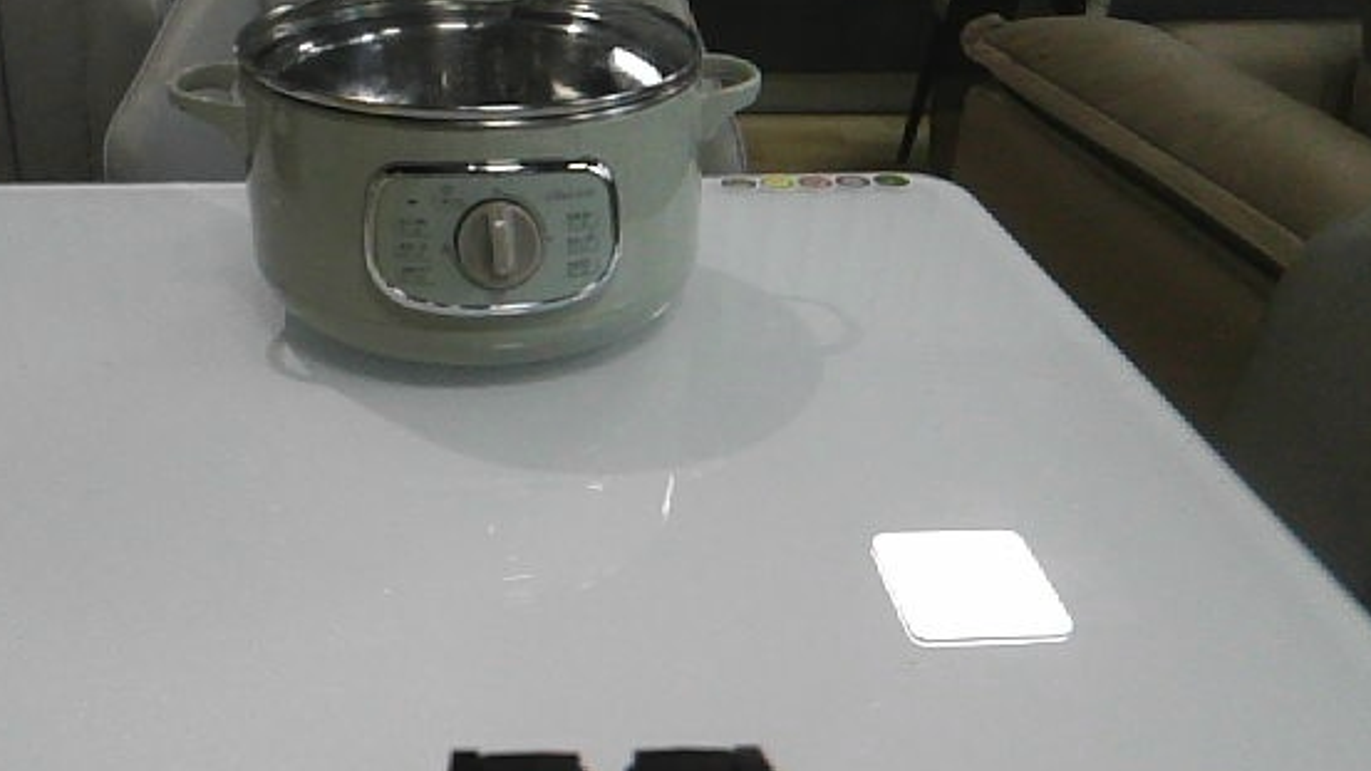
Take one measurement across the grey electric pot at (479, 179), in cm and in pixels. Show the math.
Physical span ≈ 18.0 cm
Opposite edges: (461, 0), (470, 362)
Span in pixels = √((470 - 461)² + (362 - 0)²) = 362 px
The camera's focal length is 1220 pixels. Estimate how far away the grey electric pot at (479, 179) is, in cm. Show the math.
Depth = focal length × physical span / span in pixels = 1220 × 18.0 / 362 = 60.7 cm
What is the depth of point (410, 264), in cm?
57.0
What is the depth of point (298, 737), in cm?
42.3
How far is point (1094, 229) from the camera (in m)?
1.375
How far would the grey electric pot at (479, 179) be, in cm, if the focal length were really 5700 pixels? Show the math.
Depth = focal length × physical span / span in pixels = 5700 × 18.0 / 362 = 283.4 cm
